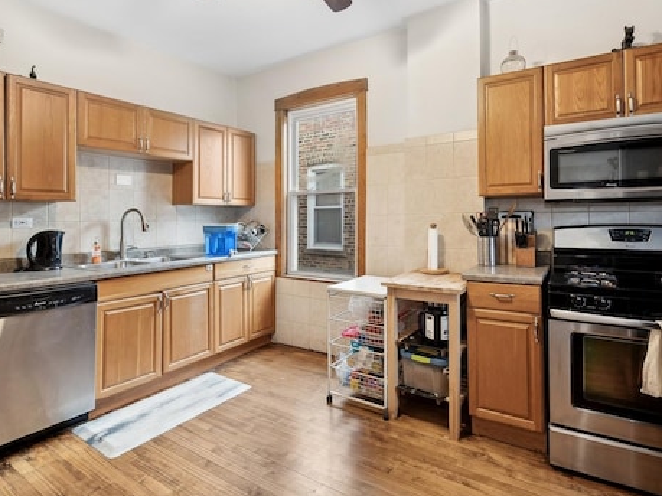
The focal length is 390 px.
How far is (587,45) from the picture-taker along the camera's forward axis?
96.4 inches

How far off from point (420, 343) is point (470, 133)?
1520mm

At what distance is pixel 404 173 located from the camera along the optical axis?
3163 mm

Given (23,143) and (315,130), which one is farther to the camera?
(315,130)

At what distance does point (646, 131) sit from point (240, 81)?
3726mm

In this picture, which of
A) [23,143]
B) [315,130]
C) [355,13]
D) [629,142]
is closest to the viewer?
[629,142]

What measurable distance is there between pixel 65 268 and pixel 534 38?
3613 millimetres

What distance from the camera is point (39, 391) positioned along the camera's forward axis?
225 cm

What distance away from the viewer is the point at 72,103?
2.68 meters

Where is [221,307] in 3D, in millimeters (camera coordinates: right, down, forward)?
(-945, 517, 3399)

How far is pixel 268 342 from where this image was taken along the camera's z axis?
4.02m

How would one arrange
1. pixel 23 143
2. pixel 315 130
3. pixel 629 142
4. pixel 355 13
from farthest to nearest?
pixel 315 130 > pixel 355 13 > pixel 23 143 > pixel 629 142

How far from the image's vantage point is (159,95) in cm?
361

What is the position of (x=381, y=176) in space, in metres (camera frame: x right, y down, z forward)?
(0.44, -0.62, 3.31)

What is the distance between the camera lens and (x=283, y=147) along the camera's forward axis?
3.94m

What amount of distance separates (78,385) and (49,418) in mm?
210

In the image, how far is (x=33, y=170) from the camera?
99.3 inches

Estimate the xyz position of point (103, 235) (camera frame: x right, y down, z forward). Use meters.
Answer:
(-1.85, -0.10, 3.20)

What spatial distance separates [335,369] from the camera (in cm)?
290

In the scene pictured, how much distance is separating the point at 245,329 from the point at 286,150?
182cm

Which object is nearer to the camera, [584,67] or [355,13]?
[584,67]

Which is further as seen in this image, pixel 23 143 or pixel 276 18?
pixel 276 18

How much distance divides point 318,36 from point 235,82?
1348 millimetres
